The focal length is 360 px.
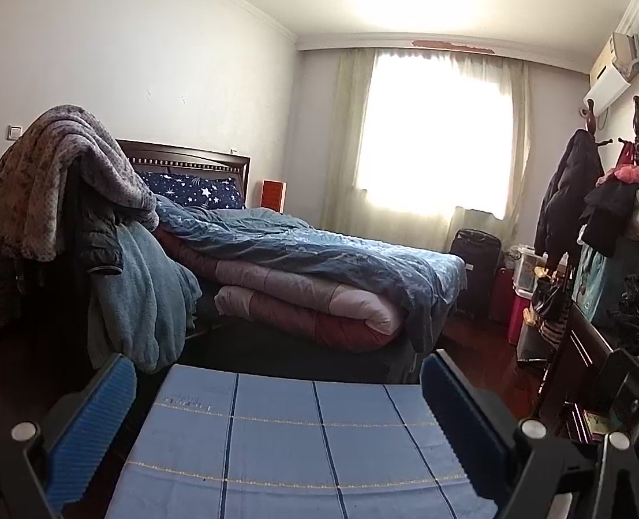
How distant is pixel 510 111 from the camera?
110.48 inches

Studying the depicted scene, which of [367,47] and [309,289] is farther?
[367,47]

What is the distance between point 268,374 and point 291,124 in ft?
10.998

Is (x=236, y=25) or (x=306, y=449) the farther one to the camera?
(x=236, y=25)

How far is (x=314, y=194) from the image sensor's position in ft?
12.371

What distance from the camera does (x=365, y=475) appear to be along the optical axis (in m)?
0.485

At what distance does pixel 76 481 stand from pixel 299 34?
170.16 inches

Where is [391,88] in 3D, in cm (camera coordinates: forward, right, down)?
(327.8, 76.5, -172.5)

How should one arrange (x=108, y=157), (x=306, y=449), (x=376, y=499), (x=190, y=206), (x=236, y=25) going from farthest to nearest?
(x=236, y=25) → (x=190, y=206) → (x=108, y=157) → (x=306, y=449) → (x=376, y=499)

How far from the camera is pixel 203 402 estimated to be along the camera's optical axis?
1.982 ft

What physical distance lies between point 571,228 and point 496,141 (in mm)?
1767

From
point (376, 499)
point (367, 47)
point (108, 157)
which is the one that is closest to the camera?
point (376, 499)

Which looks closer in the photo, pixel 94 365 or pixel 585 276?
pixel 94 365

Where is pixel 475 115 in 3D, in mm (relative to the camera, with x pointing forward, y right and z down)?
(2964, 1519, -1346)

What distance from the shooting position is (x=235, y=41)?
2.760m

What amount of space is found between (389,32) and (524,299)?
9.267 feet

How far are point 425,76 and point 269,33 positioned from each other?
1652 millimetres

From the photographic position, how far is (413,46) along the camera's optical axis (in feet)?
9.887

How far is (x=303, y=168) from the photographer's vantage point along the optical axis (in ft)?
12.436

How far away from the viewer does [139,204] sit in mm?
820

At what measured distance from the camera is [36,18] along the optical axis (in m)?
1.203

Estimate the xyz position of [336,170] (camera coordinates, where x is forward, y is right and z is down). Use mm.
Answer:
(3648, 185, -928)

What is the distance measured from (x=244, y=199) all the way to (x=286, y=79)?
1527 millimetres
